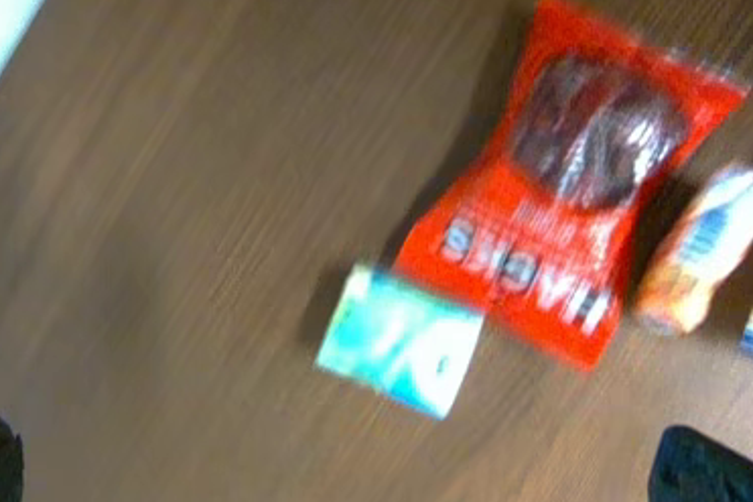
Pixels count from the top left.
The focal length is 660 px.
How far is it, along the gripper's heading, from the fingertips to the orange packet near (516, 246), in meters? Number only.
0.222

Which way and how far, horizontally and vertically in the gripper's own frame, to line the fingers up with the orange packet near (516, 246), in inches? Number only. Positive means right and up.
3.6, -3.1

